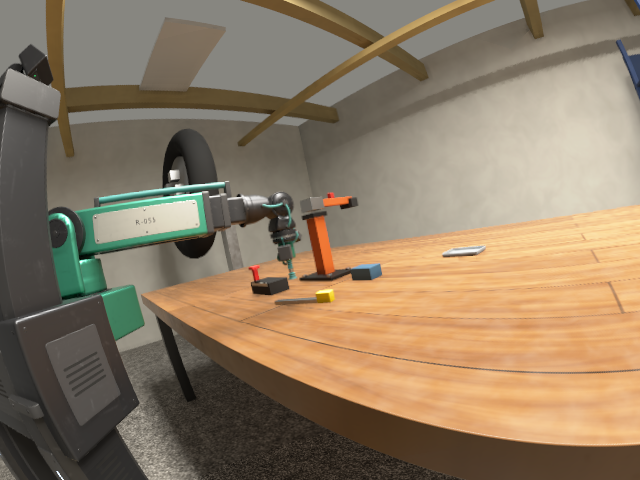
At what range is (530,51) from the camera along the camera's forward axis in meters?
2.238

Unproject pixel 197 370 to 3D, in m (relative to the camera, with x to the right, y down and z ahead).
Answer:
(-1.128, 1.202, 2.245)

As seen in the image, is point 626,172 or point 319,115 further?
point 319,115

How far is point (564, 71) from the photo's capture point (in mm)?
2011

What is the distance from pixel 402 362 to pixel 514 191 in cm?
352.2

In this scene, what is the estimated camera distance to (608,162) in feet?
6.251

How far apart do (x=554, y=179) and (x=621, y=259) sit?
10.127 ft

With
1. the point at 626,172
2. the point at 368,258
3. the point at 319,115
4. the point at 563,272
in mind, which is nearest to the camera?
the point at 563,272

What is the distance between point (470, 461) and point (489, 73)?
402.2 cm

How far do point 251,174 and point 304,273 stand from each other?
12.219 ft

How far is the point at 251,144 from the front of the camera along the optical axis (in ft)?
15.304

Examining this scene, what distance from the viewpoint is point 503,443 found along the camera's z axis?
147 mm

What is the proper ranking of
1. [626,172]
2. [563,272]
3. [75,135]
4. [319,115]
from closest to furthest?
[563,272], [626,172], [75,135], [319,115]

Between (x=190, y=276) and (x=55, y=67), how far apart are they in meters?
3.162

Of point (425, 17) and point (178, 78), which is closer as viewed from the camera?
point (425, 17)

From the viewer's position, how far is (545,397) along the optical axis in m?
0.167

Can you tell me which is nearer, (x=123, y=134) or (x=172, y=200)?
(x=172, y=200)

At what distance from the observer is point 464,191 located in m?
3.383

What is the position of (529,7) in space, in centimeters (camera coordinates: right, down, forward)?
(211.7, -235.0, 158.0)

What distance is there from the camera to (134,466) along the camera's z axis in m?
0.247

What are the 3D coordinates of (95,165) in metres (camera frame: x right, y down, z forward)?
(-3.042, -1.009, 2.890)

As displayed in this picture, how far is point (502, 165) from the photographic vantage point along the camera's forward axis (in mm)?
2933

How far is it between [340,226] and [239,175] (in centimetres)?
200.2
